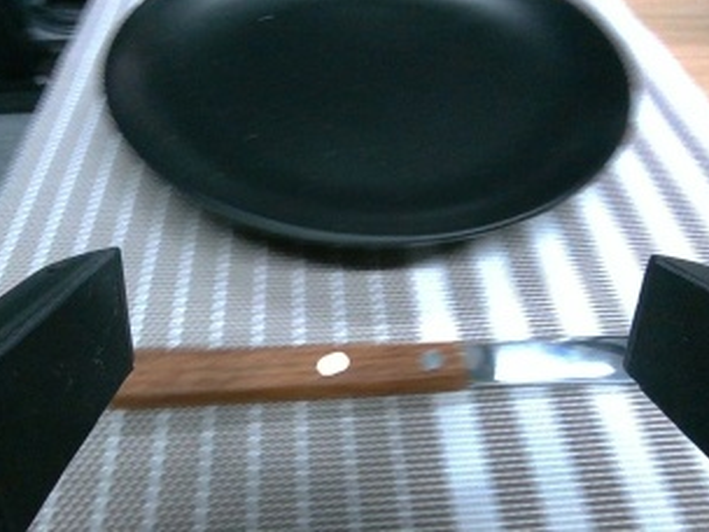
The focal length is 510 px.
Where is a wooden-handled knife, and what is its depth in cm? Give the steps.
Location: (362, 367)
Opposite edges: (370, 344), (372, 396)
Size in the image = √((372 - 370)² + (396 - 344)²) = 52 px
Physical size ≈ 1.4 cm
Depth = focal length × physical size / size in the image = 510 × 1.4 / 52 = 13.7 cm
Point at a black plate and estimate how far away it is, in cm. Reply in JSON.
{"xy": [367, 87], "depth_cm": 22.6}
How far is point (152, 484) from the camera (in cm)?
12.8
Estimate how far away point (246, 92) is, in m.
0.22
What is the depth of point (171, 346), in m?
0.15
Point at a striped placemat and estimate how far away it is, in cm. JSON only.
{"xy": [187, 288], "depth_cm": 16.5}
